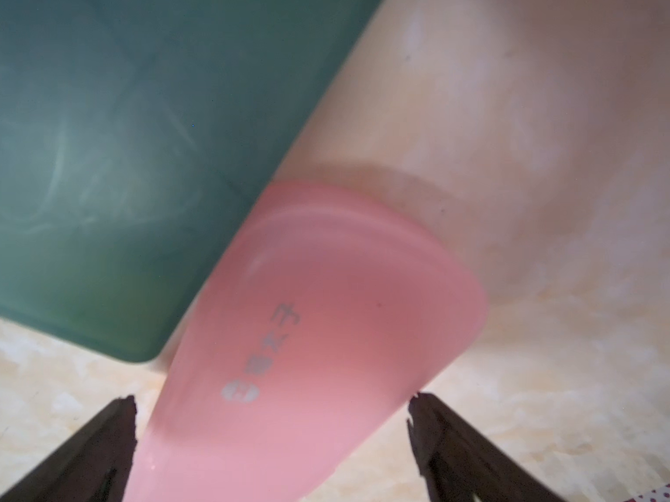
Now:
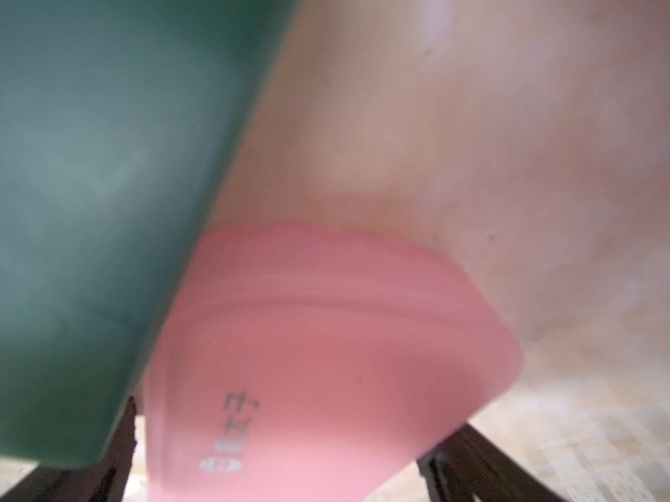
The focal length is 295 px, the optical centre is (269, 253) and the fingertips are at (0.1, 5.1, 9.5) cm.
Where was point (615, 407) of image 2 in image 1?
[535, 393]
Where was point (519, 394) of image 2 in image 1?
[464, 368]
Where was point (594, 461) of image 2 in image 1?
[524, 454]
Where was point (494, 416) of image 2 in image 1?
[444, 392]
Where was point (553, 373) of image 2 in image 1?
[489, 350]
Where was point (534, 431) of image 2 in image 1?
[477, 414]
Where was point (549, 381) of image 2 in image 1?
[486, 359]
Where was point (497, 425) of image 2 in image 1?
[453, 402]
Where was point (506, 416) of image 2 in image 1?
[456, 393]
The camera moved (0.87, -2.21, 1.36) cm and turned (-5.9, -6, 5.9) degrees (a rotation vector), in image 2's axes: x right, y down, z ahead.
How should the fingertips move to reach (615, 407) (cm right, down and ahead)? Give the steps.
Match in image 1: (535, 393)
Lens distortion: small
Without the rotation = (535, 393) rotated by (5.9, 6, -5.9) degrees = (597, 339)
Disparity in y = 339 - 407 = -68 px
Pixels from centre = 339 - 253 = 86 px
Depth = (focal length * move down - pixels from centre * move ahead) / disparity = (295 * (-2.21) - 86 * 1.36) / (-68) = (-651.95 - 116.96) / (-68) = -768.91 / (-68) = 11.3 cm
Right of the camera ~ 13.3 cm
Down from the camera ~ 5.6 cm
Offset = (right, down, depth) - fingertips = (13.3, 5.6, 11.3) - (0.1, 5.1, 9.5) = (13.2, 0.5, 1.8) cm
Would the fingertips close on that exact spot? no
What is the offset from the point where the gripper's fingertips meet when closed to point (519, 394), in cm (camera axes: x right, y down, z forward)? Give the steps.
Match in image 1: (464, 368)
Lens distortion: small
Without the rotation = (464, 368) rotated by (5.9, 6, -5.9) degrees = (515, 319)
Disparity in y = 319 - 394 = -75 px
Pixels from centre = 319 - 253 = 66 px
Depth = (focal length * move down - pixels from centre * move ahead) / disparity = (295 * (-2.21) - 66 * 1.36) / (-75) = (-651.95 - 89.76) / (-75) = -741.71 / (-75) = 9.9 cm
Right of the camera ~ 8.4 cm
Down from the camera ~ 4.4 cm
Offset = (right, down, depth) - fingertips = (8.4, 4.4, 9.9) - (0.1, 5.1, 9.5) = (8.3, -0.7, 0.4) cm
Would the fingertips close on that exact spot? no
